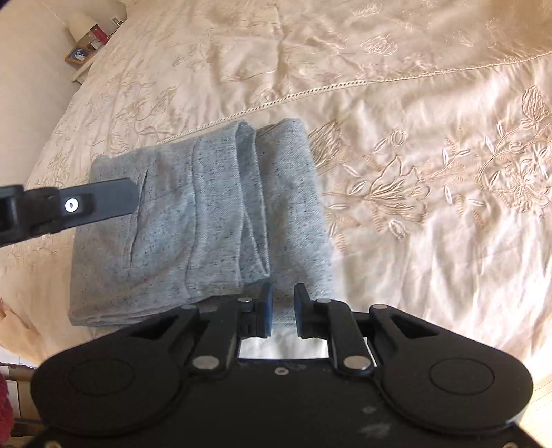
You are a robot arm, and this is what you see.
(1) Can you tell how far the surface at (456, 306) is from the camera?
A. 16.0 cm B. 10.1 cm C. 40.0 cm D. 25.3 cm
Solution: A
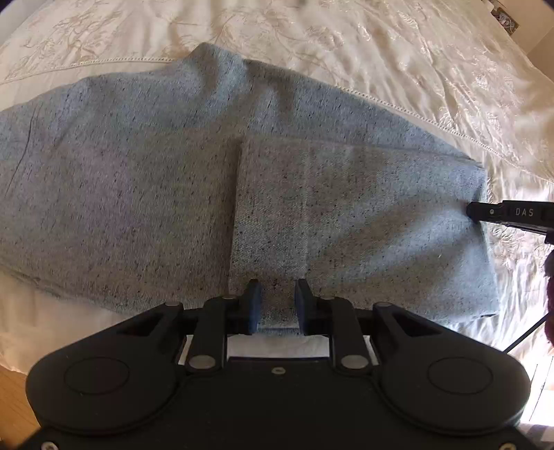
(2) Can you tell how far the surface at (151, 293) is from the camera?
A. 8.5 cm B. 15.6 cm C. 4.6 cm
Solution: B
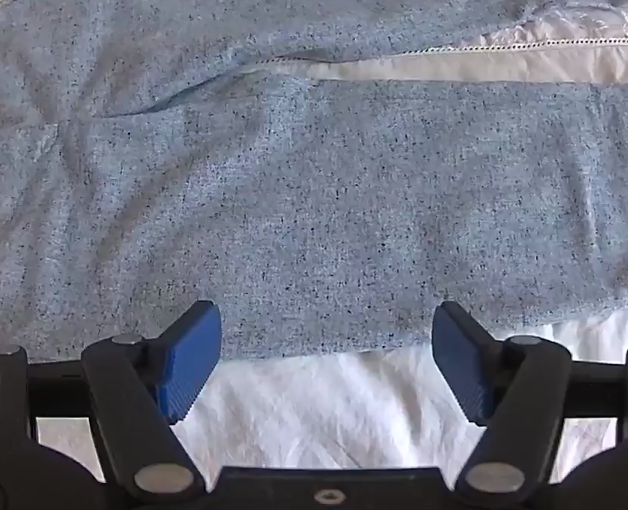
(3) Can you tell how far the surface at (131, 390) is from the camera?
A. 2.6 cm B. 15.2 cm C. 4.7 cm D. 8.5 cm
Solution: D
